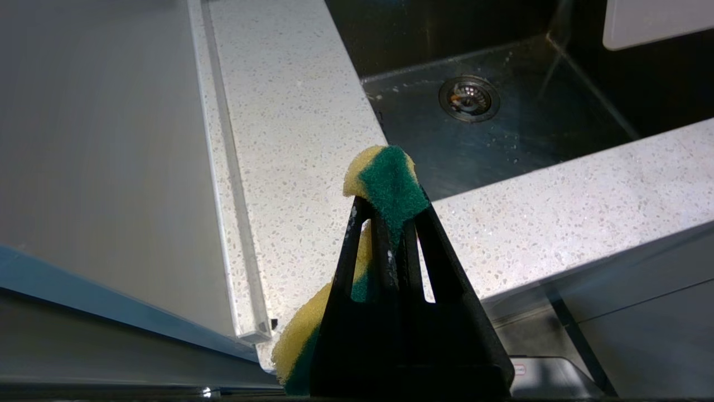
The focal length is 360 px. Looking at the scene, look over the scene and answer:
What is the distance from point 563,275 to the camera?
1.070ft
